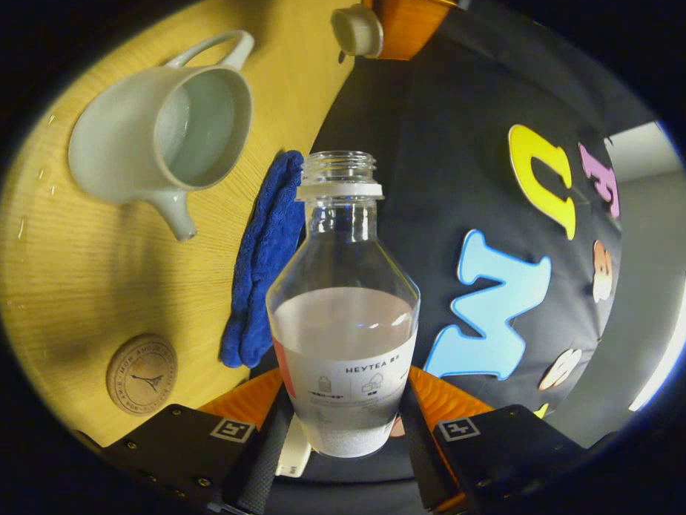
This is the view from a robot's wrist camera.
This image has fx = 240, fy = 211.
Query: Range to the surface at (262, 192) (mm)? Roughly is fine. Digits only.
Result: 298
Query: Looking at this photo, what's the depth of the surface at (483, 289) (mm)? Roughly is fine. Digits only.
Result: 450
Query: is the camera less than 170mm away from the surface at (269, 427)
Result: Yes
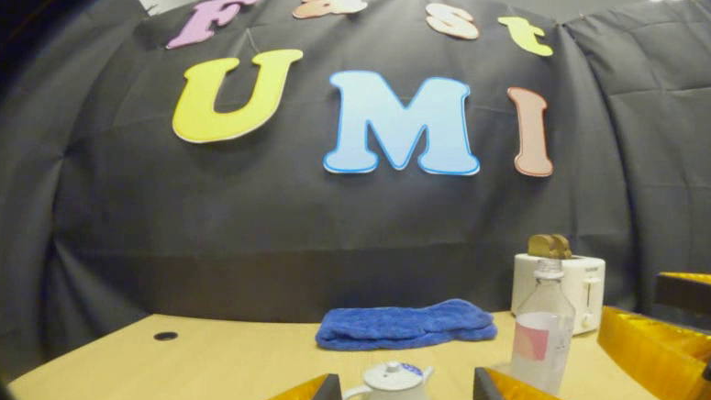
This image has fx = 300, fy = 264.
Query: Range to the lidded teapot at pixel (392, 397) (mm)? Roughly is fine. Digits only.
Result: 220
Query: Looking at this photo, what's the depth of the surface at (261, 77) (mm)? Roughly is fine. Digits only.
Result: 716
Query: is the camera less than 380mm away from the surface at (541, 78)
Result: No
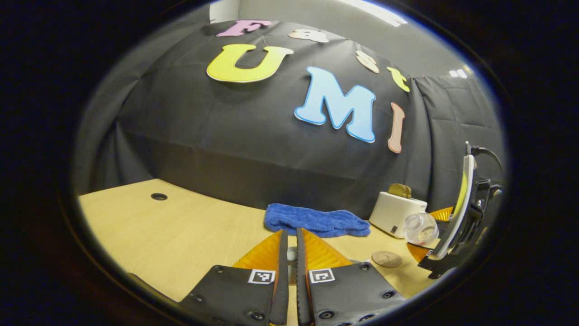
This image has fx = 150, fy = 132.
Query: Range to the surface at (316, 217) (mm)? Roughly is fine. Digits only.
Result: 444
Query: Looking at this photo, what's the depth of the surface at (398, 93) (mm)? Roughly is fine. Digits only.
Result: 605
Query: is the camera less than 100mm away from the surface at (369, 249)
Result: No
